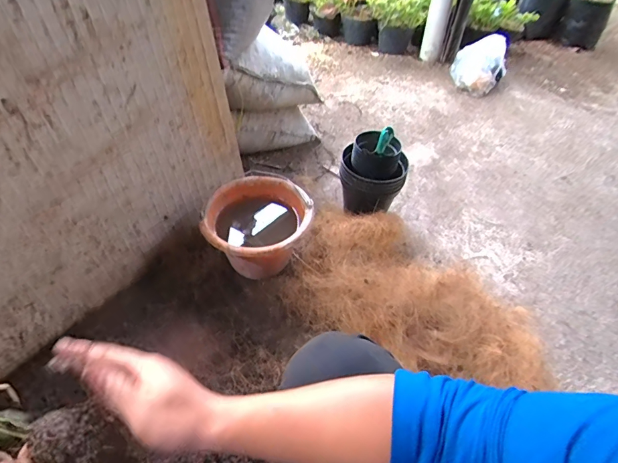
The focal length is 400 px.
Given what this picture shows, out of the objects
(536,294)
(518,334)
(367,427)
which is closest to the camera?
(367,427)

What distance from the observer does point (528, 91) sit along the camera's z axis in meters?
1.65

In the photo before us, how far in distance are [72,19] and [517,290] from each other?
3.523 ft

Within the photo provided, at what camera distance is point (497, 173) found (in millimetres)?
1287

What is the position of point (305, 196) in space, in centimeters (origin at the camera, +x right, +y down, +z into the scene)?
(-0.8, -8.3, 94.9)

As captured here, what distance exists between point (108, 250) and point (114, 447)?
598 millimetres

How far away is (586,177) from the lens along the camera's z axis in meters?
1.28

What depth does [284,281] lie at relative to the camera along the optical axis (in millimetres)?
954

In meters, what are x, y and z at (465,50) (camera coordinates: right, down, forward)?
(0.648, -0.749, 1.659)

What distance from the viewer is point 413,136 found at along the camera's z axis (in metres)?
1.42

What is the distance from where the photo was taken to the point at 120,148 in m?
0.80

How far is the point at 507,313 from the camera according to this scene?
35.01 inches

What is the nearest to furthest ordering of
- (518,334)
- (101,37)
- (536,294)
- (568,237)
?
(101,37) < (518,334) < (536,294) < (568,237)

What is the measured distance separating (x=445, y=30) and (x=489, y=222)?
1.13 m

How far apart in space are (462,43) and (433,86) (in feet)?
1.19

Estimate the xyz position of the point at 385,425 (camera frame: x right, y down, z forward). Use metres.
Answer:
(0.063, 0.159, 0.329)

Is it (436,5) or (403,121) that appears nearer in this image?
(403,121)

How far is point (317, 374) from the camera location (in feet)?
1.36

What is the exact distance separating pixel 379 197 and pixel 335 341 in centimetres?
61.9

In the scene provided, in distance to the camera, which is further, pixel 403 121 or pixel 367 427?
pixel 403 121

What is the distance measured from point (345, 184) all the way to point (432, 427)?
74.8cm

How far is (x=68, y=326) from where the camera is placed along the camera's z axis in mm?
847
